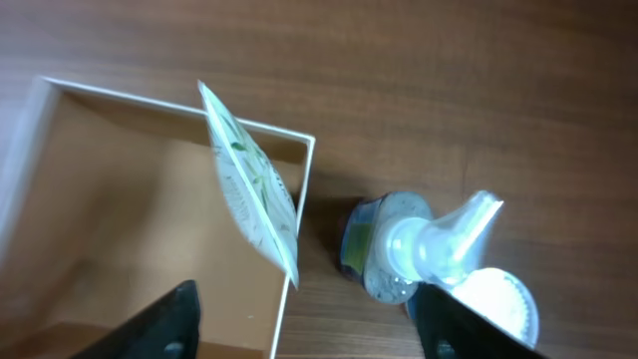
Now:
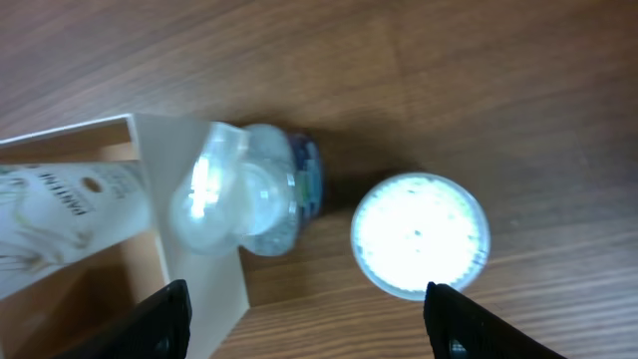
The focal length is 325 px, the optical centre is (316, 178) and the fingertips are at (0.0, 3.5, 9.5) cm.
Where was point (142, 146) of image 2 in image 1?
[309, 170]
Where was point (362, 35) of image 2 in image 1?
[443, 153]
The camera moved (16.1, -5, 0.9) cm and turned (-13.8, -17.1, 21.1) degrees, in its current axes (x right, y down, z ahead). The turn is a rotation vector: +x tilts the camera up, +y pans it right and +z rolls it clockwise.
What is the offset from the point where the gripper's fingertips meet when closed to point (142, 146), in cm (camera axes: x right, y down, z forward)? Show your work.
Same point in image 1: (309, 170)
Lens distortion: small
With the camera's turn undone = (309, 170) rotated by (13.8, 17.1, -21.1) degrees = (390, 74)
Disparity in x = 390 - 142 = 248 px
Pixels from centre = 390 - 316 = 74 px
Depth = (focal length · move right - pixels from centre · move ahead) / disparity = (325 · 16.1 - 74 · 0.9) / 248 = (5232.5 - 66.6) / 248 = 5165.9 / 248 = 20.8 cm
Right of the camera = (x - centre x) · depth / focal length = (142 - 316) · 20.8 / 325 = -11.1 cm
Down from the camera = (y - centre y) · depth / focal length = (146 - 178) · 20.8 / 325 = -2.0 cm
Offset = (right, down, depth) - fingertips = (-11.1, -2.0, 20.8) - (0.0, 3.5, 9.5) = (-11.1, -5.5, 11.3) cm
Between the fingers? no
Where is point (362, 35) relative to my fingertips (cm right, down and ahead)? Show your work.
Same point in image 1: (443, 153)
Lens distortion: small
With the camera's turn undone = (443, 153) rotated by (13.8, 17.1, -21.1) degrees = (547, -19)
Disparity in x = 547 - 362 = 185 px
Pixels from centre = 547 - 316 = 231 px
Depth = (focal length · move right - pixels from centre · move ahead) / disparity = (325 · 16.1 - 231 · 0.9) / 185 = (5232.5 - 207.9) / 185 = 5024.6 / 185 = 27.2 cm
Right of the camera = (x - centre x) · depth / focal length = (362 - 316) · 27.2 / 325 = 3.8 cm
Down from the camera = (y - centre y) · depth / focal length = (35 - 178) · 27.2 / 325 = -12.0 cm
Offset = (right, down, depth) - fingertips = (3.8, -12.0, 27.2) - (0.0, 3.5, 9.5) = (3.8, -15.5, 17.7) cm
Between the fingers? no
